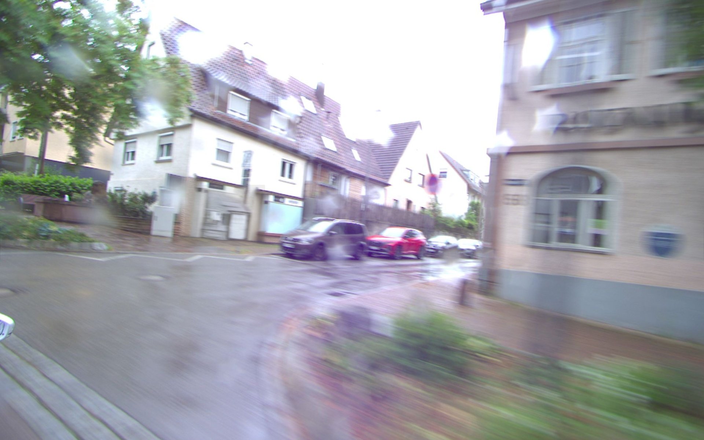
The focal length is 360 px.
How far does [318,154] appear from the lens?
907 inches

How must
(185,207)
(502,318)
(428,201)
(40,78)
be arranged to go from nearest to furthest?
(502,318) < (40,78) < (185,207) < (428,201)

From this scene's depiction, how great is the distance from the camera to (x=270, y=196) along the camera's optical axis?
19.6 metres

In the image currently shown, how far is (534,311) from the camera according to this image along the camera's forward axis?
7.52 metres

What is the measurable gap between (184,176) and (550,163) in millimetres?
14858

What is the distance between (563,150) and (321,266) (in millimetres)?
10071

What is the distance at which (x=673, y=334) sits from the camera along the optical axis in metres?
6.69

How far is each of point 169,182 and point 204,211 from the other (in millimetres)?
1837

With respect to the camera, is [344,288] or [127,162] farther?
[127,162]

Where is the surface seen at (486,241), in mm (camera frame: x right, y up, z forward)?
(3093, -258, 8409)

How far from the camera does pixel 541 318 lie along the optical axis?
7.10 meters

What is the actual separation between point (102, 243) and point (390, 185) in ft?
71.5

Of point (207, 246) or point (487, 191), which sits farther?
point (207, 246)

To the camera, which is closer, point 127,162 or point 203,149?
point 203,149

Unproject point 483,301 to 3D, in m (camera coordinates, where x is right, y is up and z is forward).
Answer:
(2.85, -1.51, 7.90)

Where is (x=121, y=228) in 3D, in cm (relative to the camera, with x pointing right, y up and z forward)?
(-1020, 7, 1593)

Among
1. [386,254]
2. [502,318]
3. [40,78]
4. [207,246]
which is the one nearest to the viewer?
[502,318]

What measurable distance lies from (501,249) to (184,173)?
1414 centimetres

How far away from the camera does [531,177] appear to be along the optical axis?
8.21 m

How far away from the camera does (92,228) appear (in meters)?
15.2

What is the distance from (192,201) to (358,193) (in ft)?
41.2

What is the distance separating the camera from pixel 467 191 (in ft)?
147

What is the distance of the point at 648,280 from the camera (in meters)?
6.98
